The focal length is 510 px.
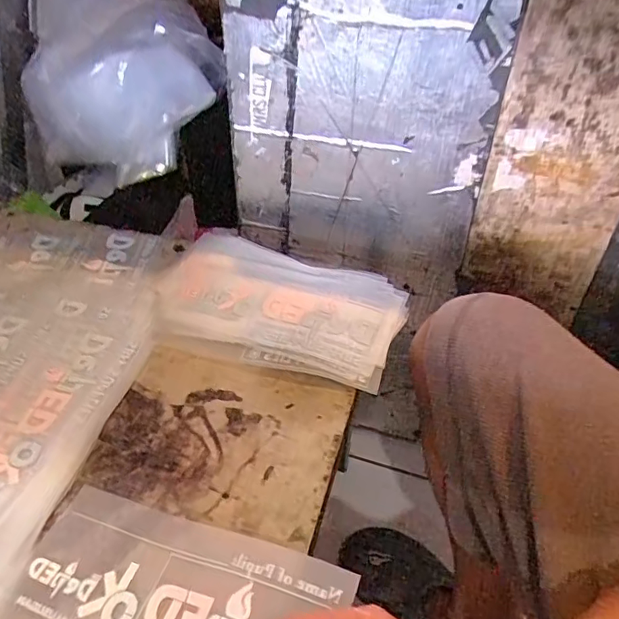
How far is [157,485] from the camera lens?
0.42 m

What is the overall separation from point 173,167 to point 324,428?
758mm

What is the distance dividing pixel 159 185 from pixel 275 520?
33.65 inches

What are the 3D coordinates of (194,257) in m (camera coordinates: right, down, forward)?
(-0.139, -0.062, 0.613)

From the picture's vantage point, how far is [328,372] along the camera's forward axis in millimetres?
483

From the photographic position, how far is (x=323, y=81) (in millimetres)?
552

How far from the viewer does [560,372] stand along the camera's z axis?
0.41m

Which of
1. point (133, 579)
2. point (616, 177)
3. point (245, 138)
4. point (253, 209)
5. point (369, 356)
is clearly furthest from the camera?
point (253, 209)

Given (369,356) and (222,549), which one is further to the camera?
(369,356)

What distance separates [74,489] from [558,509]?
14.97 inches

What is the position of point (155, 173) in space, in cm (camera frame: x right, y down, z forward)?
(-31.6, -27.9, 103.9)

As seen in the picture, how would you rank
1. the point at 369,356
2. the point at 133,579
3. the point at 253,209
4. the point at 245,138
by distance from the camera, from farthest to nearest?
the point at 253,209 > the point at 245,138 > the point at 369,356 > the point at 133,579

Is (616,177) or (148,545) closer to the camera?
(148,545)

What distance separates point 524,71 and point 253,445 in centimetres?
44.8

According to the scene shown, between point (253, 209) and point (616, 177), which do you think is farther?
point (253, 209)

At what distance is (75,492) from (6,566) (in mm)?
68

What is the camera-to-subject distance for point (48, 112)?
1.00 metres

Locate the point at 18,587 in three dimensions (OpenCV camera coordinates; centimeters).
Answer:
(-20.9, 20.0, 36.0)

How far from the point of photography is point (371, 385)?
0.48m

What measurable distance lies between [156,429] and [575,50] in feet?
1.74

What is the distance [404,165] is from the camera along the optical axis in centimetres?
59.4

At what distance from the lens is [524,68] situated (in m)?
0.51

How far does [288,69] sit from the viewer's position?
1.814 feet
